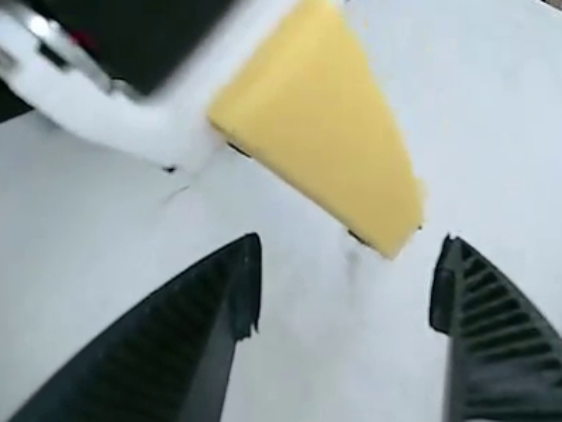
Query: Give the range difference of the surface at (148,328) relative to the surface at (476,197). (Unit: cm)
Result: -26.8
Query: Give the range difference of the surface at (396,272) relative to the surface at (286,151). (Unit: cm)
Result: 24.8
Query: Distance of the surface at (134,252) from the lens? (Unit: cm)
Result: 36.9
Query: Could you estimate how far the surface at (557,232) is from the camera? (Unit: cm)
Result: 35.3
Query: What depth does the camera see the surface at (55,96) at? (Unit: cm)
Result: 8.2
